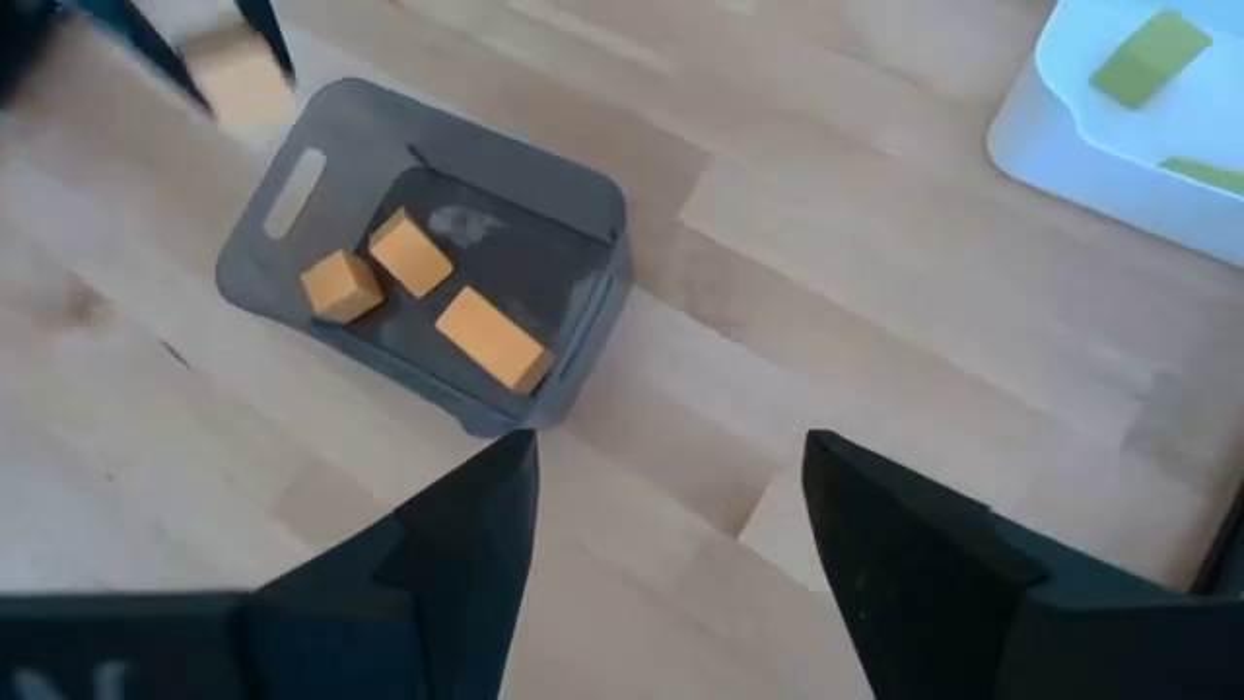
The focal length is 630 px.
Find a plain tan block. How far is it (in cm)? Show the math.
Position in the image: (339, 280)
Edges: (325, 257), (356, 318)
Apparent size = √((356 − 325)² + (318 − 257)²) = 68 px
Real size ≈ 4.0 cm
Depth = focal length × real size / apparent size = 630 × 4.0 / 68 = 37.1 cm
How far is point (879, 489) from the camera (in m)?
0.081
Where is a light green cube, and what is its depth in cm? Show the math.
Position in the image: (1169, 41)
Edges: (1129, 38), (1171, 79)
Apparent size = √((1171 − 1129)² + (79 − 38)²) = 59 px
Real size ≈ 3.0 cm
Depth = focal length × real size / apparent size = 630 × 3.0 / 59 = 32.0 cm
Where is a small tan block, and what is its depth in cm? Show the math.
Position in the image: (477, 327)
Edges: (478, 362), (512, 321)
Apparent size = √((512 − 478)² + (362 − 321)²) = 53 px
Real size ≈ 2.9 cm
Depth = focal length × real size / apparent size = 630 × 2.9 / 53 = 34.5 cm
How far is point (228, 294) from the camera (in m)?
0.328
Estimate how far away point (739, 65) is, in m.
0.389
